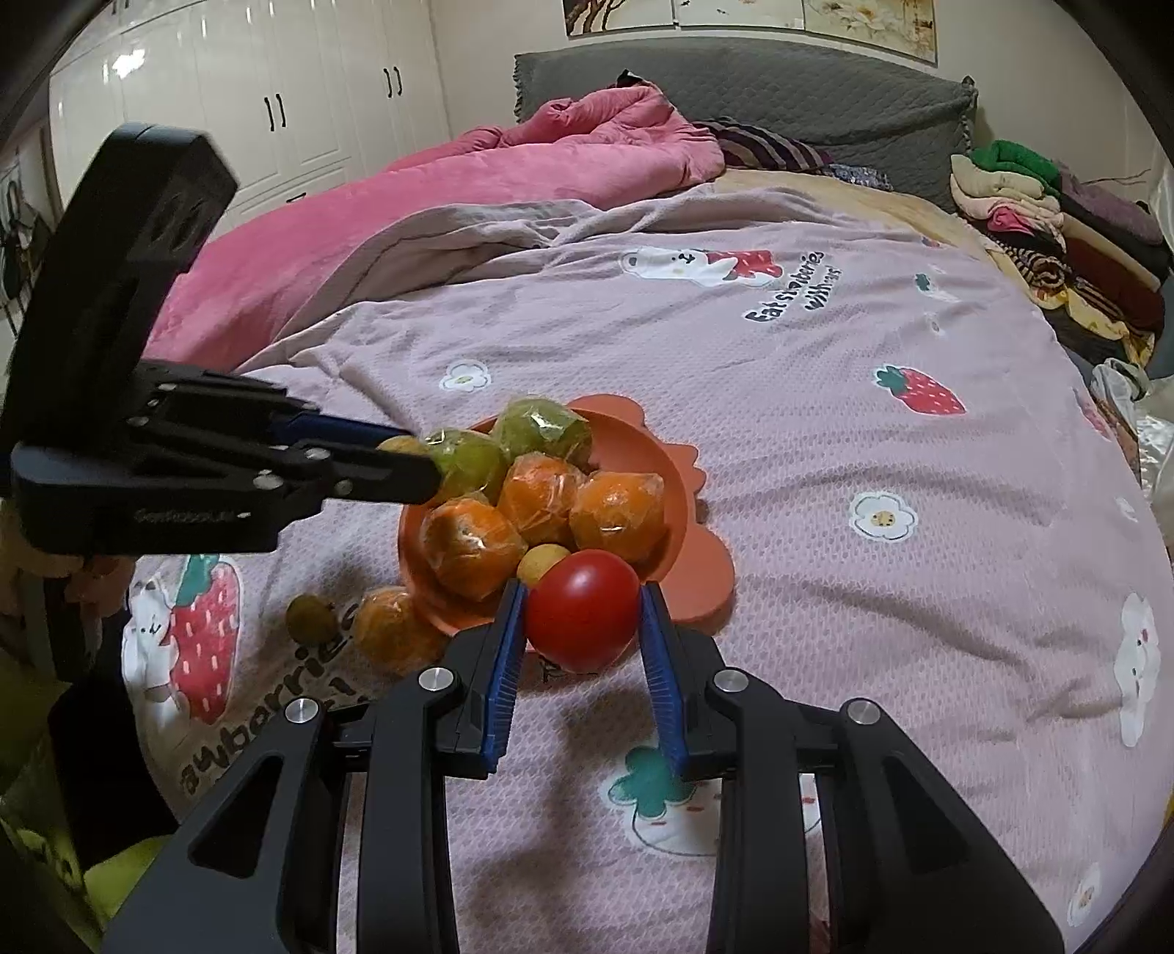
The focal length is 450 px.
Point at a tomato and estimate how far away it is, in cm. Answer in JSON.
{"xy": [584, 613], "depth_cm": 10.4}
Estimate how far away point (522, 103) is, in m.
1.619
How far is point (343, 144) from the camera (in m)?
1.663
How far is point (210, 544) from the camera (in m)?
0.081
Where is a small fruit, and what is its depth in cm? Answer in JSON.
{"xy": [312, 618], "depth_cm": 17.6}
